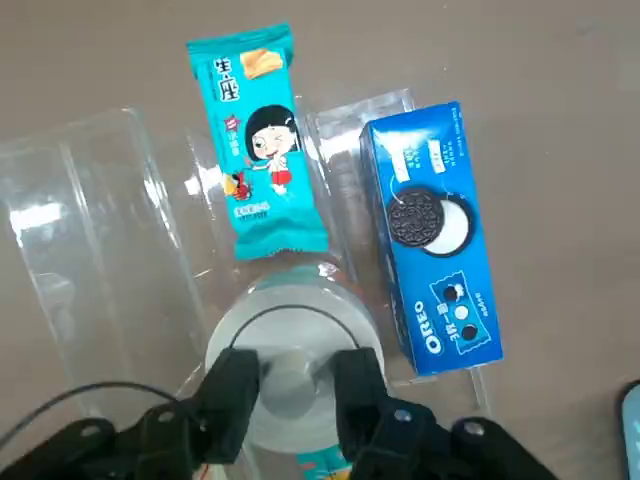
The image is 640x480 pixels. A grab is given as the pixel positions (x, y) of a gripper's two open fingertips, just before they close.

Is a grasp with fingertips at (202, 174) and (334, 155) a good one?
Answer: Yes

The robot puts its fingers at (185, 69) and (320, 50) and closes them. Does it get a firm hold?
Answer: No

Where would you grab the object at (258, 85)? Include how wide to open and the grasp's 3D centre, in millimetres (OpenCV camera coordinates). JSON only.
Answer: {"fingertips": [[210, 164], [323, 144]], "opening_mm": 69, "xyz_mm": [-34, -54, 233]}

